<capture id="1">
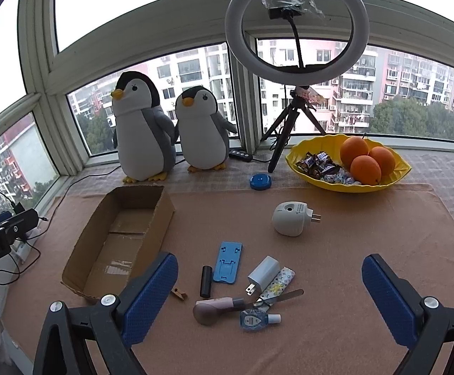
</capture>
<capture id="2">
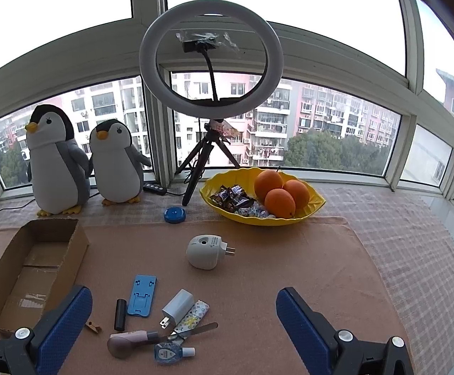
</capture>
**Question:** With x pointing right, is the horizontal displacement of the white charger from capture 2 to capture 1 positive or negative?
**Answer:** positive

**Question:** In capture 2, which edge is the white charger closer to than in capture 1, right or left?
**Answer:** left

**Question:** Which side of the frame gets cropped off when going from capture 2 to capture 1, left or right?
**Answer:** right

